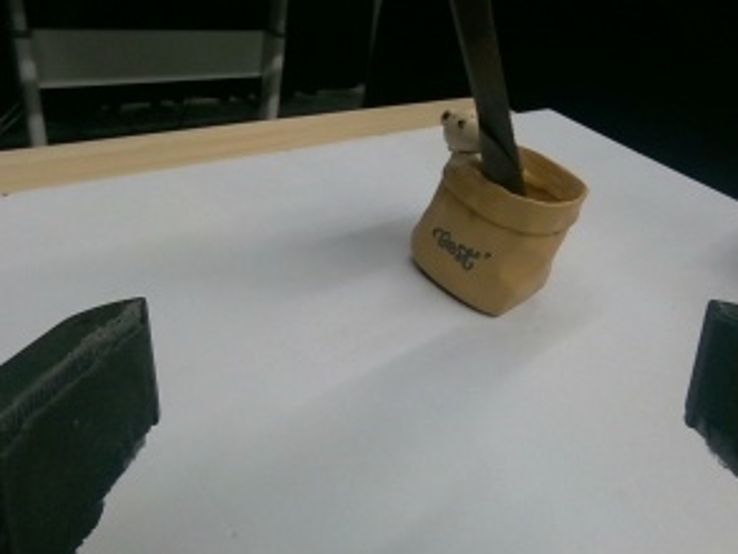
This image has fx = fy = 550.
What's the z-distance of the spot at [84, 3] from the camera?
1.433 meters
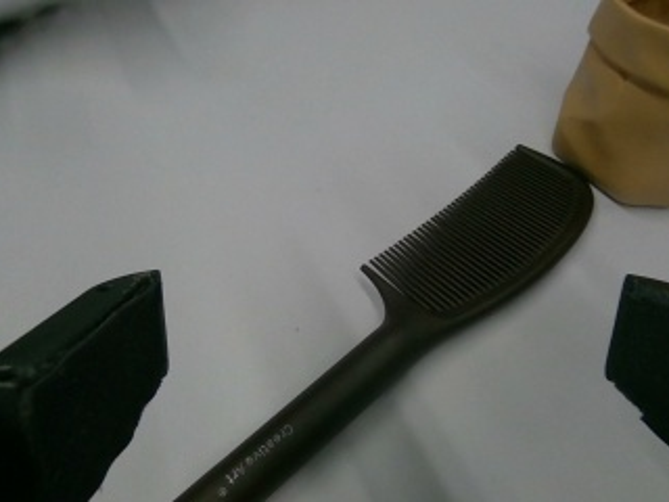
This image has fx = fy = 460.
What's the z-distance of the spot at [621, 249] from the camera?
0.184 meters
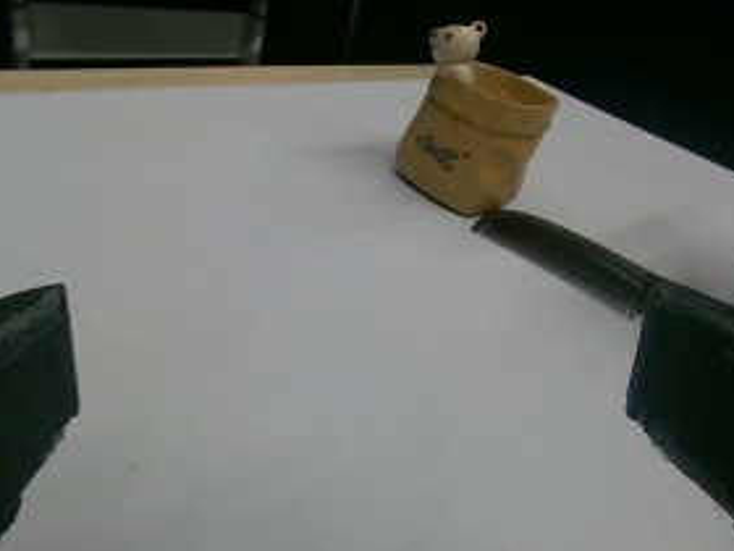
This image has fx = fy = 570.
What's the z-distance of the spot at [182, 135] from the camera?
0.363 meters
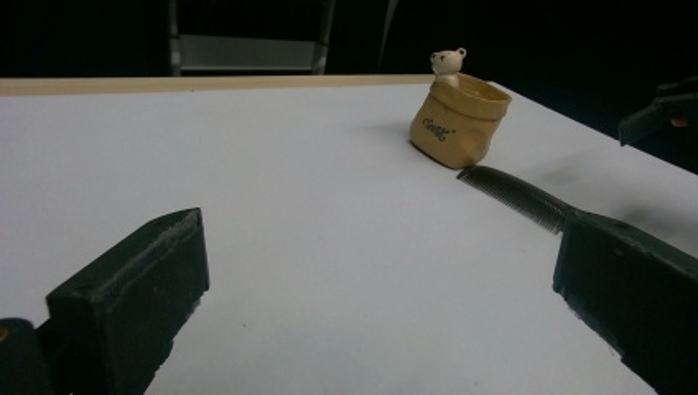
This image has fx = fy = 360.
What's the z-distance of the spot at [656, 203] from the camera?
0.414 meters
